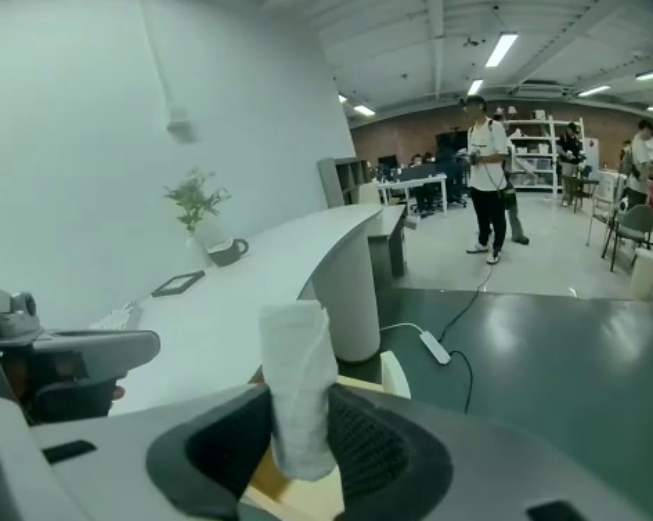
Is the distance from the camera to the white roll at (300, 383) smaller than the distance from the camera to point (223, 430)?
No
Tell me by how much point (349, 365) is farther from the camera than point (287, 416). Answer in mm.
941 mm
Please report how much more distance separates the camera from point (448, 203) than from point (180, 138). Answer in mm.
3520 mm
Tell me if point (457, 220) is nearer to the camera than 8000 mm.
Yes
